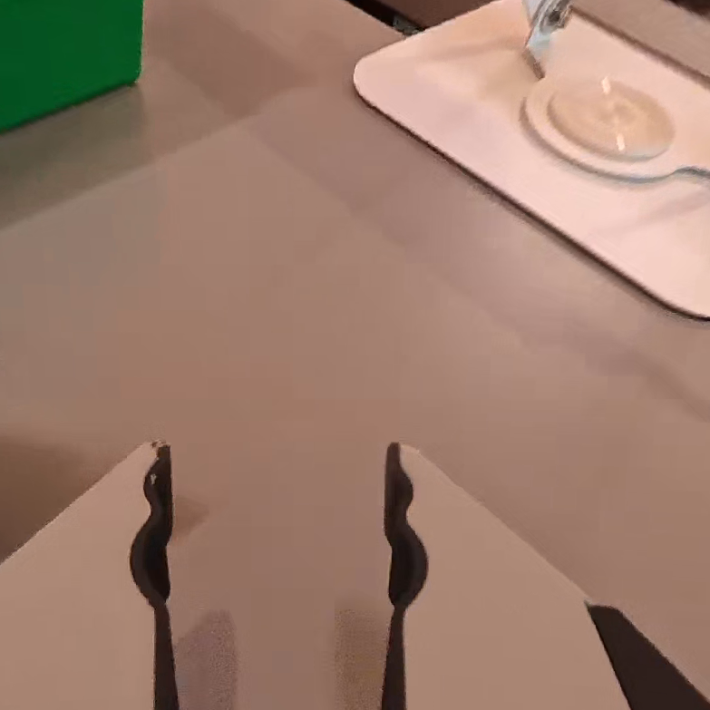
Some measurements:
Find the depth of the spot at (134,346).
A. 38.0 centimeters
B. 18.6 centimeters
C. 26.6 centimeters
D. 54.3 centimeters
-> C
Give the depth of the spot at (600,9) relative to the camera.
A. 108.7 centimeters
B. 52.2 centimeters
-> B
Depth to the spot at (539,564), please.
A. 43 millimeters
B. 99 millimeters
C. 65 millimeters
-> B
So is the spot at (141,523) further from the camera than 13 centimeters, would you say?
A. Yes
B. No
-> B
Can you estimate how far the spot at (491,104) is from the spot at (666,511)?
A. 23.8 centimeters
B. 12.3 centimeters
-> A
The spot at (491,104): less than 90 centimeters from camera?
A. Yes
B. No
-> A
